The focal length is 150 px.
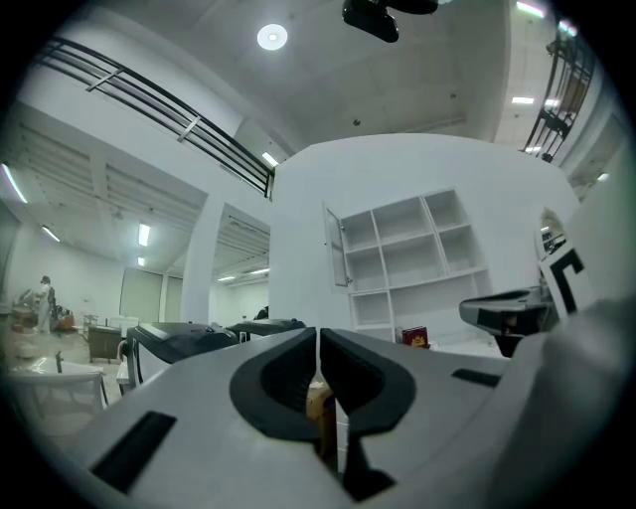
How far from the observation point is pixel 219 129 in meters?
1.773

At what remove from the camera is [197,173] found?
4.230 feet

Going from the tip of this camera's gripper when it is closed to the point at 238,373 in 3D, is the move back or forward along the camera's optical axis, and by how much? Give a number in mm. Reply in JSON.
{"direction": "back", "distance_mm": 61}

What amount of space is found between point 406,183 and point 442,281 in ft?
3.264

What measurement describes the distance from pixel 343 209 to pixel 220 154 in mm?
2095

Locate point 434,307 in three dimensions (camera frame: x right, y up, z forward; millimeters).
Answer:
(925, -427, 964)

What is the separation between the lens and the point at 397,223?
1274 millimetres

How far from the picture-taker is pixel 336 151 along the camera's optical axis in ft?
6.370

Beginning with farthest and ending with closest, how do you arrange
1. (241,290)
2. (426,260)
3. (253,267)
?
1. (241,290)
2. (253,267)
3. (426,260)

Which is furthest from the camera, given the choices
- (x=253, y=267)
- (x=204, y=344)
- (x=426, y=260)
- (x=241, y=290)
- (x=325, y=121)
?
(x=241, y=290)

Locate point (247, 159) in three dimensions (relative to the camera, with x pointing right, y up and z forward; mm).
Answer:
(-1278, 1744, 2371)

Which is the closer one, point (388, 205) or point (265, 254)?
point (388, 205)

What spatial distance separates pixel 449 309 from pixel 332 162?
215.6 centimetres

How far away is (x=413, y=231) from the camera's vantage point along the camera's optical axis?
1.183 meters

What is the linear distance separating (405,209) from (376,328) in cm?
99.8

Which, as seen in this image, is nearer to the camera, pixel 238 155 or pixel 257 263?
pixel 238 155

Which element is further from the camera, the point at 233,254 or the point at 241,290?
the point at 241,290

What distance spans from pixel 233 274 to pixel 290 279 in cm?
468.9

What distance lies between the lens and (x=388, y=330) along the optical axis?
97.8 cm

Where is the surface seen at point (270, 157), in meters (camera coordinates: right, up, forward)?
(-1.316, 2.741, 3.756)

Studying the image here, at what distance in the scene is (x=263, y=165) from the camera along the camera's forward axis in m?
2.565

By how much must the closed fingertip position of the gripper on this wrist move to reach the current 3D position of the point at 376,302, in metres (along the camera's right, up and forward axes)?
(0.498, -0.369, 1.092)

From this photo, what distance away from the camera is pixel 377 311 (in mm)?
1178

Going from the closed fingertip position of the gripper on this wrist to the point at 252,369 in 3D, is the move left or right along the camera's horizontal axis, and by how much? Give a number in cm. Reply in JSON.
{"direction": "left", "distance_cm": 3.6}

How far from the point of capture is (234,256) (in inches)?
152.28

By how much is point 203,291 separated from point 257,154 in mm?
4021

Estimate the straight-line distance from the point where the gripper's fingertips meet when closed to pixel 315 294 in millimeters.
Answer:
1460
